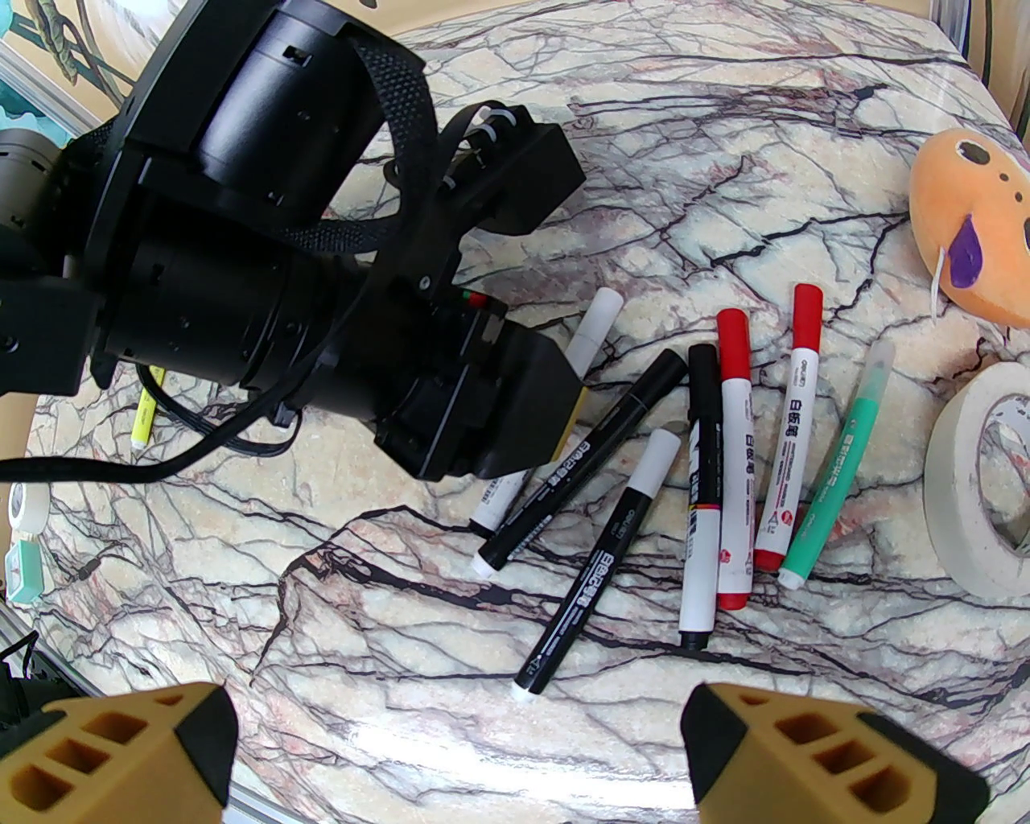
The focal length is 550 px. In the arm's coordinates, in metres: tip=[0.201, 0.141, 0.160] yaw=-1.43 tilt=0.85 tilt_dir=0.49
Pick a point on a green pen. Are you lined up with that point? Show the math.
Green pen: at (877, 369)
Where the gripper would land, going straight down: (597, 618)
Gap right in the image ~ 0.159 m
Gap up in the image ~ 0.103 m
Image right, in the arm's axes = (cos(yaw), sin(yaw)) = (cos(-1.43), sin(-1.43)) = (0.140, -0.990)
Image up, in the arm's axes = (-sin(yaw), cos(yaw)) = (0.990, 0.140)
Move = gap right * image right + gap up * image up = 0.159 * (0.140, -0.990) + 0.103 * (0.990, 0.140) = (0.124, -0.143) m
New position = tip + move = (0.201, 0.141) + (0.124, -0.143) = (0.325, -0.002) m
Length of the move = sqrt(0.124**2 + (-0.143)**2) = 0.189 m
Lined up (within 0.02 m)? 0.189 >= 0.02, so no
